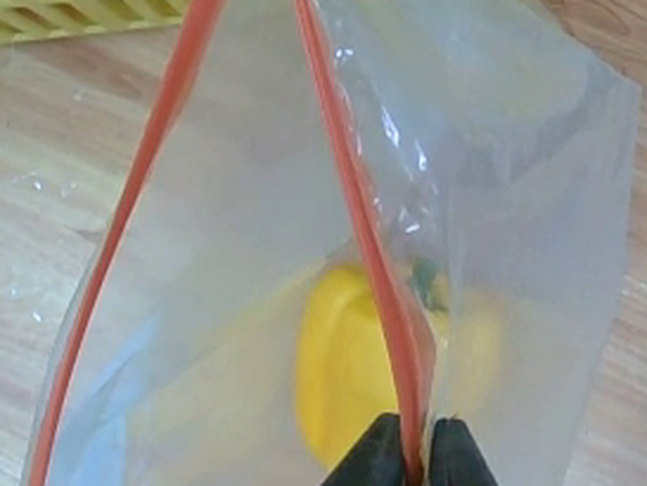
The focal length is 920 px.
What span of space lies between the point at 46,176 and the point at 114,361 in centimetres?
8.2

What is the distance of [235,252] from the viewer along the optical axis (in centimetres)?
40.8

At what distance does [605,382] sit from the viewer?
378mm

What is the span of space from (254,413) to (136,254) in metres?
0.085

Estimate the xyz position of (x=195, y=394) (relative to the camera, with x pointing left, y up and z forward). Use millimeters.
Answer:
(53, -65, 400)

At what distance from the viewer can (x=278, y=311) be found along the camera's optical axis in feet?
1.310

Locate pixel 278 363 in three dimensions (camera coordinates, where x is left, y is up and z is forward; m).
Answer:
(0.018, -0.052, 0.395)

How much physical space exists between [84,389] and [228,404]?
60 millimetres

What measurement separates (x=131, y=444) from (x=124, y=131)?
0.432 ft

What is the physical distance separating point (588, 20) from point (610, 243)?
0.098m

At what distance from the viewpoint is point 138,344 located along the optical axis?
405mm

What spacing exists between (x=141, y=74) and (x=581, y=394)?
230mm

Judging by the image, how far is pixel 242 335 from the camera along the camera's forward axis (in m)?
0.401

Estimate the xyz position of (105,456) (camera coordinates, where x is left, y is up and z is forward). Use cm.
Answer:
(9.1, -9.0, 39.9)

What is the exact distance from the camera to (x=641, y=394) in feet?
1.236

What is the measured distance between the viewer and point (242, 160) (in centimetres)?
41.3

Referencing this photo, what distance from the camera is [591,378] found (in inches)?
14.91

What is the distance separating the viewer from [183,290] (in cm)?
40.7
